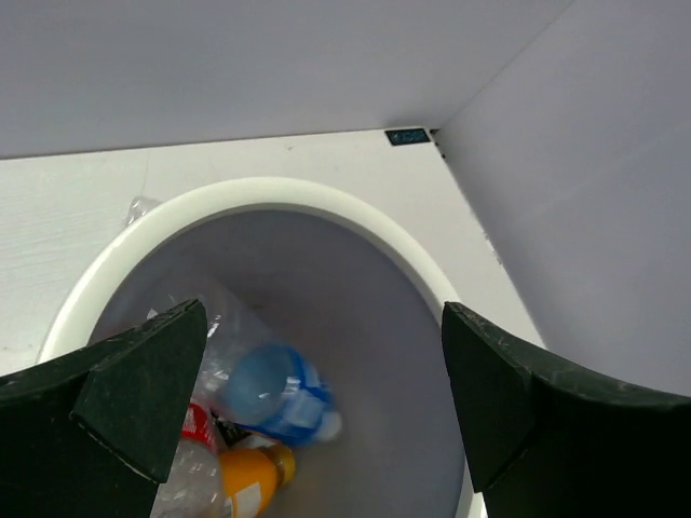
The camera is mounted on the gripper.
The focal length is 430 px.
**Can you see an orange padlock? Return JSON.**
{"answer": false}

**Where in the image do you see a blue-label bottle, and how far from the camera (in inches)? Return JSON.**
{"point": [278, 394], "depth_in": 13}

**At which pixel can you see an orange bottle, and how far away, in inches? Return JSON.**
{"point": [251, 475], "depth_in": 12}

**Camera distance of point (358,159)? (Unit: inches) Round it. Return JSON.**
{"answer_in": 28}

